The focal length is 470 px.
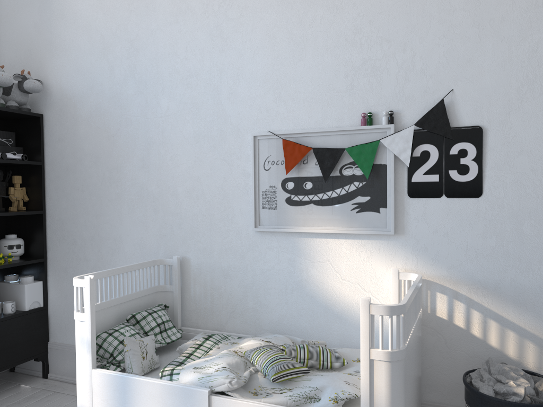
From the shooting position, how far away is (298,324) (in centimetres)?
233

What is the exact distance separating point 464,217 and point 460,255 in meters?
0.17

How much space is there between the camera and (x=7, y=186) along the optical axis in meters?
3.07

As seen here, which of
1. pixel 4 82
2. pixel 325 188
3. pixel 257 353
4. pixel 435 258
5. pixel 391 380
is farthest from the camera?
pixel 4 82

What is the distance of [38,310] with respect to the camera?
9.59 ft

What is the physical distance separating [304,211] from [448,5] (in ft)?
3.61

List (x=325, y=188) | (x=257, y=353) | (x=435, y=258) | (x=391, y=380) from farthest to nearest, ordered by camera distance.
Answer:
(x=325, y=188)
(x=435, y=258)
(x=257, y=353)
(x=391, y=380)

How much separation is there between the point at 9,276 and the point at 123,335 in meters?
1.29

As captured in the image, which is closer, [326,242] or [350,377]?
[350,377]

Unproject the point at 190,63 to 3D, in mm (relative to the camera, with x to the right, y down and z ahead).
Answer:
(-437, -773, 2522)

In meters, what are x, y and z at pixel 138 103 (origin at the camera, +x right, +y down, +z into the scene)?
(-0.75, -0.59, 2.67)

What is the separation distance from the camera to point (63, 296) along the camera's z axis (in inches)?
116

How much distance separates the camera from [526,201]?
6.30ft

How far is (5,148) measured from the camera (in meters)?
2.88

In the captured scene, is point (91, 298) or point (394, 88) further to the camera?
point (394, 88)

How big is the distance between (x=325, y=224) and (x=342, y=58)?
78 centimetres

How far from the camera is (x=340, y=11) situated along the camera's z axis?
2.19 metres

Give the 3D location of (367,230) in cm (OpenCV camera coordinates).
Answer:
(44, 11, 216)

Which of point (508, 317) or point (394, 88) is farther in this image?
point (394, 88)

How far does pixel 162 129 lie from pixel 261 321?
3.86 ft

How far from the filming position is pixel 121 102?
107 inches

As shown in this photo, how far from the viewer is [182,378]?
6.11ft

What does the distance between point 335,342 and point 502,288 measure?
2.57 feet
